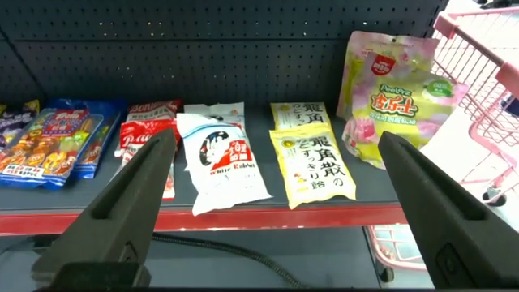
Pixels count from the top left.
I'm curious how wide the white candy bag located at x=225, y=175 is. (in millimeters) I'd say 112 mm.
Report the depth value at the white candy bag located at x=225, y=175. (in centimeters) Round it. 44 cm, roughly.
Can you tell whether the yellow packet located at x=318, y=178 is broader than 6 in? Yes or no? No.
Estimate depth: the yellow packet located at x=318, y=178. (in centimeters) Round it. It's roughly 46 cm from the lens.
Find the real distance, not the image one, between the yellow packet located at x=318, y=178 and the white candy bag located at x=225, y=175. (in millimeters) About 159 mm, straight-line.
